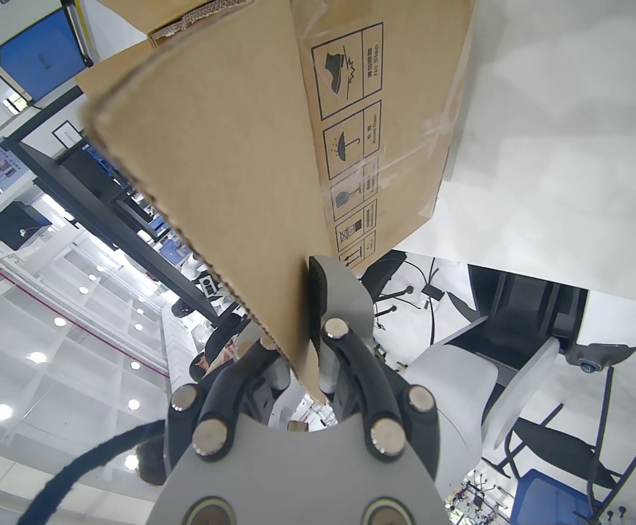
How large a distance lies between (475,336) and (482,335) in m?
0.035

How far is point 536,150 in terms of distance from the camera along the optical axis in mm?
212

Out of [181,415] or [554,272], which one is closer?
[181,415]

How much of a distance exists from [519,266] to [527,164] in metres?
0.165

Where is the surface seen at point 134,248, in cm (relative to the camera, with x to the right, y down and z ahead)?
(-52.0, -5.3, 73.8)

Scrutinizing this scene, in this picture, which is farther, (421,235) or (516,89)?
(421,235)

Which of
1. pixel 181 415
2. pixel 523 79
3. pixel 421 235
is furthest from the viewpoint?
pixel 421 235

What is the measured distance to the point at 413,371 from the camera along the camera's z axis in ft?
1.840

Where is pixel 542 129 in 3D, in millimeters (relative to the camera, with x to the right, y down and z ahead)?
(223, -127, 195)

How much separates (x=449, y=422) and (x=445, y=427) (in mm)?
13

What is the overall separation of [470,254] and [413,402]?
15.66 inches

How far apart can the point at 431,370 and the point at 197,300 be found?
0.745 m

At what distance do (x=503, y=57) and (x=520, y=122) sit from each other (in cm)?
6.1

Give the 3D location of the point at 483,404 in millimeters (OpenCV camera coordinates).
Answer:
(370, 283, 462)

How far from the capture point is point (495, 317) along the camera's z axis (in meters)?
0.761

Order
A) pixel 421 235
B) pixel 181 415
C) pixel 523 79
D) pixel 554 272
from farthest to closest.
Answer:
pixel 421 235, pixel 554 272, pixel 523 79, pixel 181 415

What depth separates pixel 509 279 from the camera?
0.725 meters

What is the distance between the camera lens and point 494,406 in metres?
0.466

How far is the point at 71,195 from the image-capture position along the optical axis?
0.647 metres

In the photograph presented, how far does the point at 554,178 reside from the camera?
0.217m

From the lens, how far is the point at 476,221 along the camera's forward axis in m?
0.327

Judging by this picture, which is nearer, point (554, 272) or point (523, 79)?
point (523, 79)

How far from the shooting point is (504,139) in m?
0.227
